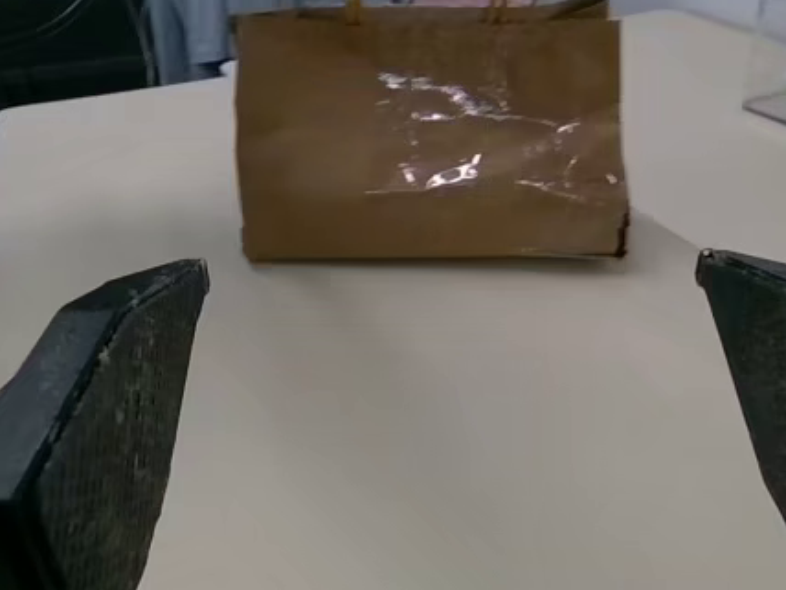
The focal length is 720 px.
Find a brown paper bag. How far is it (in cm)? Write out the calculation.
Pixel: (408, 131)
Endpoints: (239, 56), (620, 51)
Apparent size = sqrt((620 - 239)^2 + (56 - 51)^2) = 381 px
Physical size ≈ 20.5 cm
Distance = focal length * physical size / apparent size = 720 * 20.5 / 381 = 38.7 cm
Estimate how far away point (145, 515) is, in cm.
7.8
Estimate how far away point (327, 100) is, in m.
0.397
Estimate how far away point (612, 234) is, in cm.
38.1
